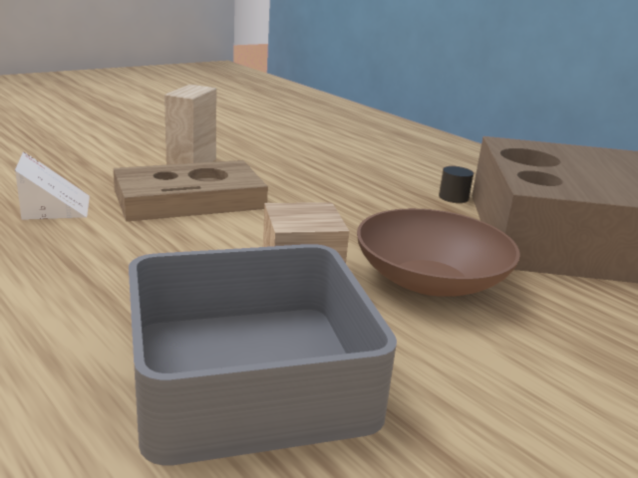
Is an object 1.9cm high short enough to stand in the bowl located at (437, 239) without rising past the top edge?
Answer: Yes
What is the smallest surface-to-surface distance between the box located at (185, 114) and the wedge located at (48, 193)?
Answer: 9.1cm
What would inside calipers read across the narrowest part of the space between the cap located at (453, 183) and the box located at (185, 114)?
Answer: 22.8cm
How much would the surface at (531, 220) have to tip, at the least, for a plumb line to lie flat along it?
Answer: 0 deg
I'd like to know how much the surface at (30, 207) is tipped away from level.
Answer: 90 deg
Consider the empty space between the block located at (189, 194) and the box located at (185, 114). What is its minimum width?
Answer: 2.4cm
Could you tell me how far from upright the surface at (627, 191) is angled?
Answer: 90 deg
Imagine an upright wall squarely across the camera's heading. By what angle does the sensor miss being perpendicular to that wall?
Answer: 65 deg
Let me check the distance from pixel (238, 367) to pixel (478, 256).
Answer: 25.0cm
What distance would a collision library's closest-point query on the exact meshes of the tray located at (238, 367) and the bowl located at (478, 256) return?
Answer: 3.6cm
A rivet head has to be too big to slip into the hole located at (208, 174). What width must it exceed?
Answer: 3.5cm
